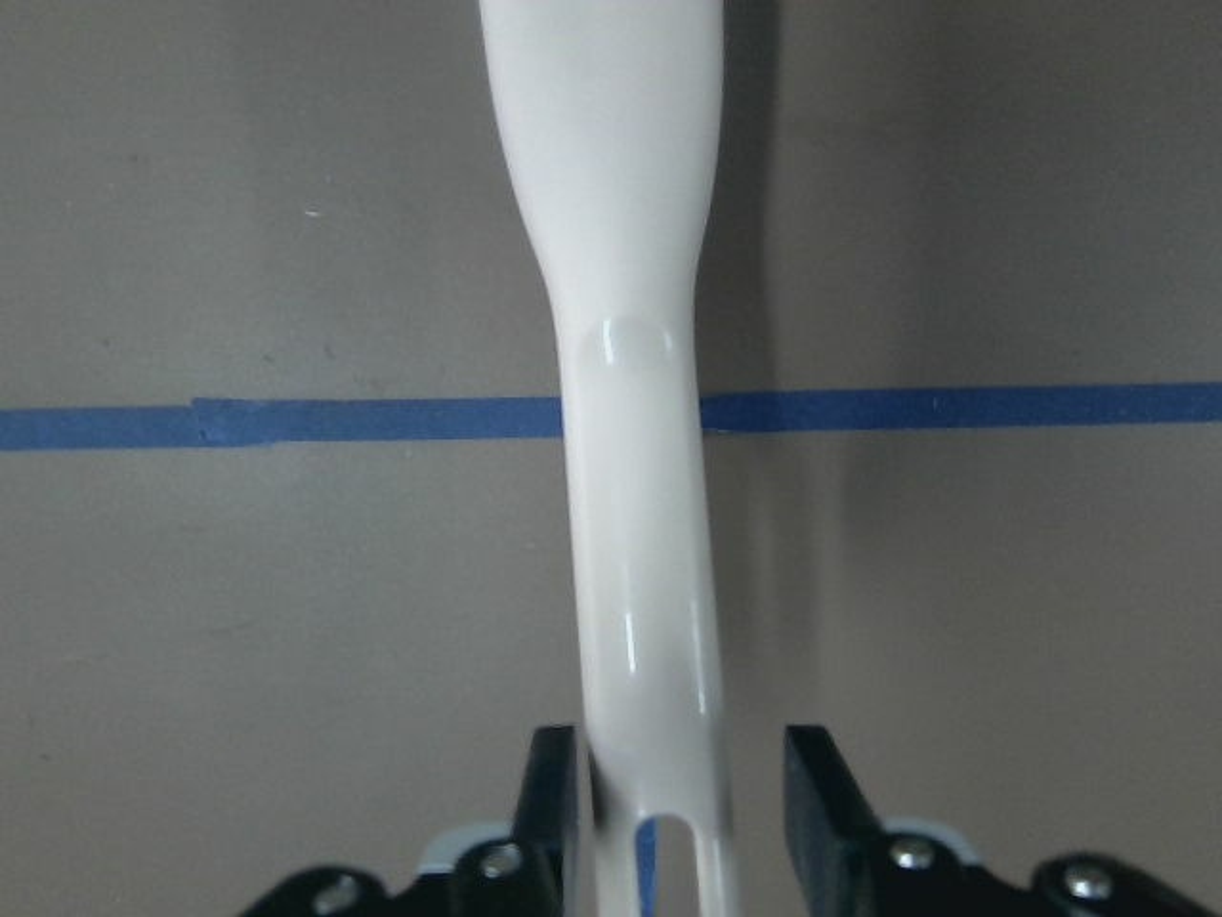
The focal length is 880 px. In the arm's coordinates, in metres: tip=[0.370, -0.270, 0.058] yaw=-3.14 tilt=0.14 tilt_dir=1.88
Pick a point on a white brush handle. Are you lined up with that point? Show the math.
White brush handle: at (604, 85)
Going straight down, the gripper lands at: (682, 784)
Gap right in the image ≈ -0.011 m
Gap up in the image ≈ 0.121 m
Image right, in the arm's axes = (cos(yaw), sin(yaw)) = (cos(-3.14), sin(-3.14)) = (-1.000, -0.002)
Image up, in the arm's axes = (-sin(yaw), cos(yaw)) = (0.002, -1.000)
Move = gap right × image right + gap up × image up = -0.011 × (-1.000, -0.002) + 0.121 × (0.002, -1.000) = (0.011, -0.121) m
Target = tip + move = (0.370, -0.270) + (0.011, -0.121) = (0.381, -0.391) m
Distance to move = √(0.011² + (-0.121)²) = 0.121 m
Lined up (within 0.02 m)? 0.121 ≥ 0.02, so no
